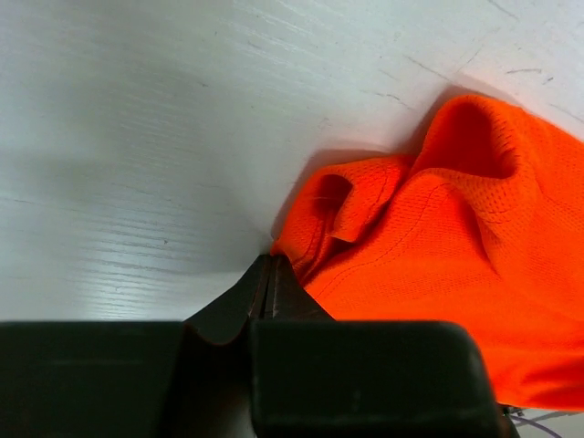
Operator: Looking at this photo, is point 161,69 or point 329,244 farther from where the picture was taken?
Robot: point 329,244
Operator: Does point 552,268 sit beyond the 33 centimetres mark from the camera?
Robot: no
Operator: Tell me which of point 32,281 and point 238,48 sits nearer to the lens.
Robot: point 238,48
